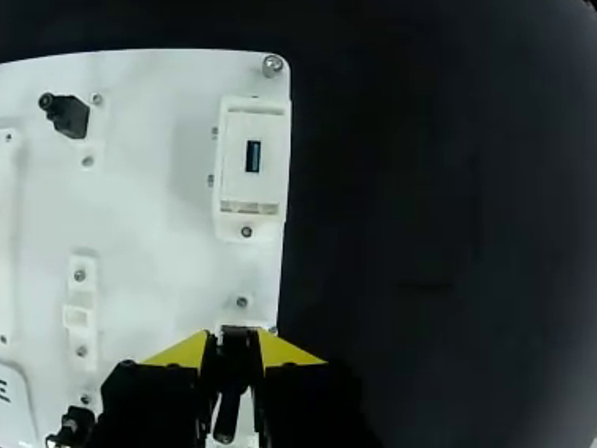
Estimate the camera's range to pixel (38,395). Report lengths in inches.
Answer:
4.9 in
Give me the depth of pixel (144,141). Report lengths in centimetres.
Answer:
13.8 cm
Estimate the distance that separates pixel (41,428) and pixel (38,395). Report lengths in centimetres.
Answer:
2.6 cm
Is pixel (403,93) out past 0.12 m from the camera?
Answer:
Yes
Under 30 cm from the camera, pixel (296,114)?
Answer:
Yes
